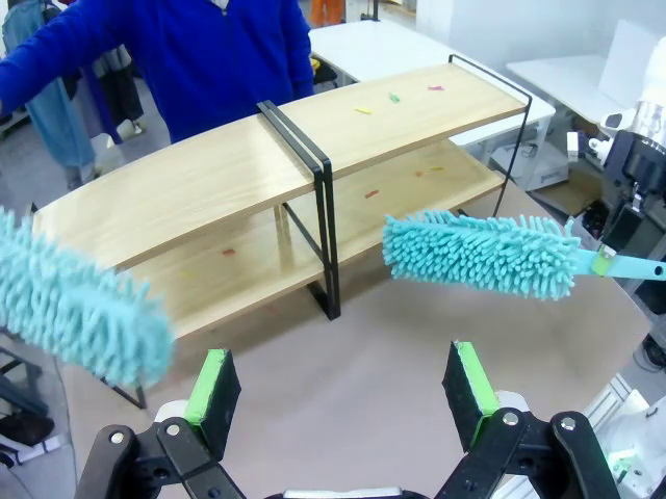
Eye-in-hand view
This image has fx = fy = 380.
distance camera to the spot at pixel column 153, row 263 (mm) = 612
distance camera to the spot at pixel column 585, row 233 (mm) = 1808
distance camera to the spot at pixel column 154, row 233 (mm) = 403
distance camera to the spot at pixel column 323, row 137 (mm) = 502
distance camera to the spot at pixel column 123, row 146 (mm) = 2611
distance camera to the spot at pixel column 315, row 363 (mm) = 660
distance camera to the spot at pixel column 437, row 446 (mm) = 557
